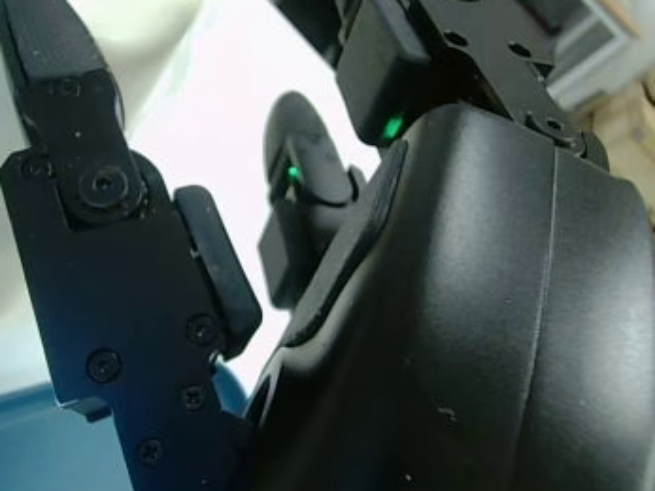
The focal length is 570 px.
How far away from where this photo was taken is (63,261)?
70 millimetres

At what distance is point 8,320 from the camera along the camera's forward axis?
0.766ft

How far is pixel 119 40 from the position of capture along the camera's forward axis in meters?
0.118

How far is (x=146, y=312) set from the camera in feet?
0.230

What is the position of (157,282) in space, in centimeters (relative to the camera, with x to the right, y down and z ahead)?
(-2.2, 0.5, 7.2)

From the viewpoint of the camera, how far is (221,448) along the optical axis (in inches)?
2.61

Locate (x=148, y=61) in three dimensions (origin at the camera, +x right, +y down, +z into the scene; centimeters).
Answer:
(-4.2, -4.3, 12.8)

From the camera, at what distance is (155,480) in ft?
0.209

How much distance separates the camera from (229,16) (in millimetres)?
457

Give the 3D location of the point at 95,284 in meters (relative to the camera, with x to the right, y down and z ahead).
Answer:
(-0.030, 0.005, 0.070)

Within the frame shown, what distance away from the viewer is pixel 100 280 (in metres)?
0.070

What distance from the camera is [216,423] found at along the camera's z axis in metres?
0.067
